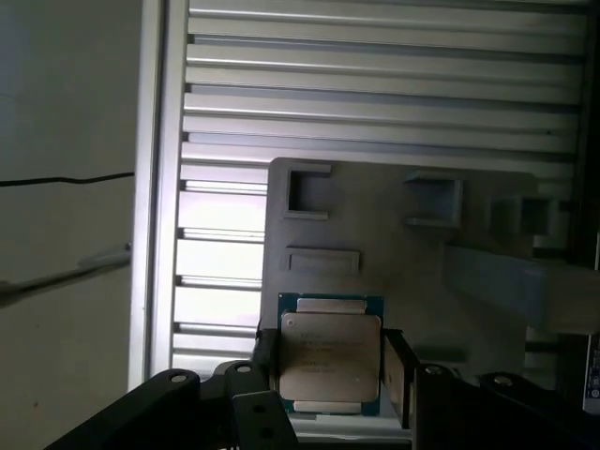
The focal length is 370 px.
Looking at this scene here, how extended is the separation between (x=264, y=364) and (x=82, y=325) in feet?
4.168

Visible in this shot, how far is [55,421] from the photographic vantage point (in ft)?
3.893

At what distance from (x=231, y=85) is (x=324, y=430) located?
299mm

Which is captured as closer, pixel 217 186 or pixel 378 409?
pixel 378 409

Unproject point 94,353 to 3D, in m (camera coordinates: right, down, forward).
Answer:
(-0.659, 0.397, 1.171)

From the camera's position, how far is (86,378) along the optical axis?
46.27 inches

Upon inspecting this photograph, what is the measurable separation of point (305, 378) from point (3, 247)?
1383 millimetres

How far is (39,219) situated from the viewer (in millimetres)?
1160

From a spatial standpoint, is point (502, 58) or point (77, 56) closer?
point (502, 58)

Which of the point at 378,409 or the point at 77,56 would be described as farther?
the point at 77,56

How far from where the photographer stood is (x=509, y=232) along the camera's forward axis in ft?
0.876

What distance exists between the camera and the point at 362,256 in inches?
11.70

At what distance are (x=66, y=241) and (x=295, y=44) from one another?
1150 mm

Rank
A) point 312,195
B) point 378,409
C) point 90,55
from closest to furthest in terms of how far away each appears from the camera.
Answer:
point 378,409, point 312,195, point 90,55

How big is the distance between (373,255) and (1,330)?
137.4 cm

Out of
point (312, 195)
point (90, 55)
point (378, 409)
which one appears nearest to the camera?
point (378, 409)

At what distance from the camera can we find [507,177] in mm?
296

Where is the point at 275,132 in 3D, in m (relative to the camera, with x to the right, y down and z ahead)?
(-0.021, -0.079, 0.302)

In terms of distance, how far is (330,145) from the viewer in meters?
0.302

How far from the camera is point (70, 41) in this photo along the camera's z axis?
1.141 metres

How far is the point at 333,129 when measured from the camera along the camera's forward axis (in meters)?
0.301

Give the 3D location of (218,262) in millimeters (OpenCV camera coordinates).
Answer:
(-68, 28, 306)

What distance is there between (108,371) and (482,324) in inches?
48.01
